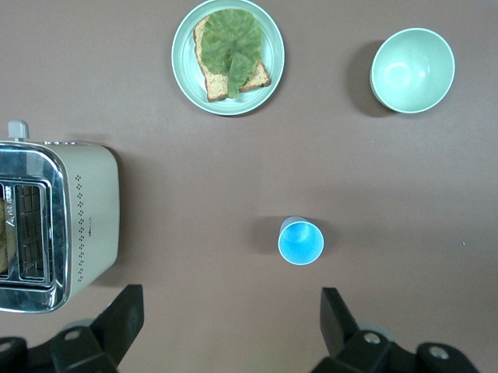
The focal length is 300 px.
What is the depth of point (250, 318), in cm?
62.3
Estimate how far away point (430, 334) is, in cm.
61.7
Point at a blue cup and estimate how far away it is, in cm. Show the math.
Pixel: (299, 237)
Edges: (278, 240), (323, 240)
Size in pixels = 323 - 278 = 45 px
Physical size ≈ 8.4 cm
Distance = focal length × physical size / size in pixels = 300 × 8.4 / 45 = 56.0 cm
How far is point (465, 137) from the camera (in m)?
0.558
